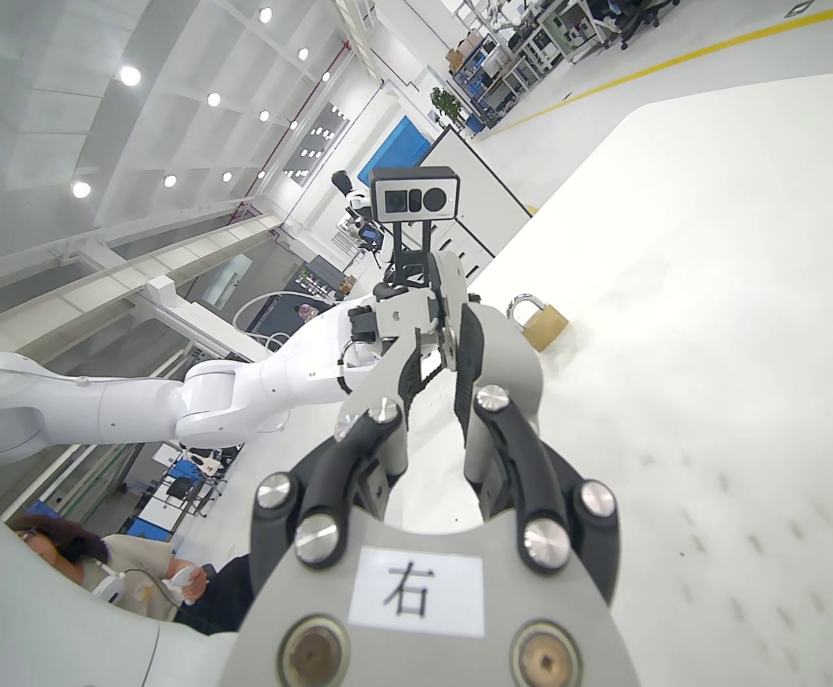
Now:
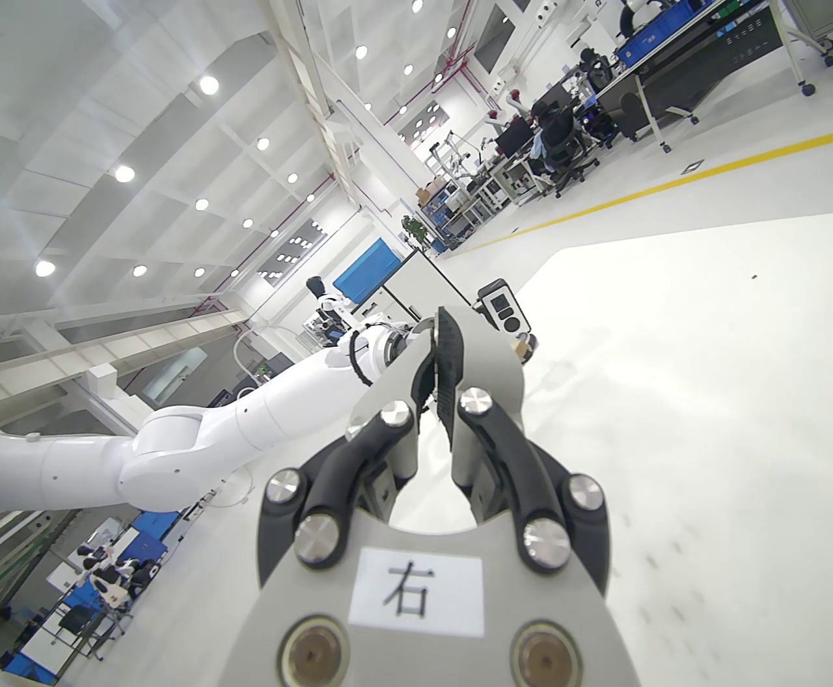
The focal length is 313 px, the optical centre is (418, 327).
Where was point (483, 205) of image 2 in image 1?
[529, 66]
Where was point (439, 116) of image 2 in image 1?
out of view
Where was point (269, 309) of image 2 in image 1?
[302, 211]
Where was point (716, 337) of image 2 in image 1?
out of view
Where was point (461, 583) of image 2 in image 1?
on the gripper
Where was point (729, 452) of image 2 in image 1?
out of view
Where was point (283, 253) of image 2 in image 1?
[306, 147]
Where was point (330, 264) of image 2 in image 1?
[357, 156]
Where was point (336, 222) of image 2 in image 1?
[357, 103]
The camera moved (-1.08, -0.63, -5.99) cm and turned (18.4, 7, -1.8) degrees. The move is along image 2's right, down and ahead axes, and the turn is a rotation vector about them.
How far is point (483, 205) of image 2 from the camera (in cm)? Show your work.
Same point in image 1: (529, 66)
Lens distortion: too large to triangulate
Depth ≈ 611.3 cm
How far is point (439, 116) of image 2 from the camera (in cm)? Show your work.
Same point in image 1: out of view, so can't triangulate
Depth ≈ 628.0 cm
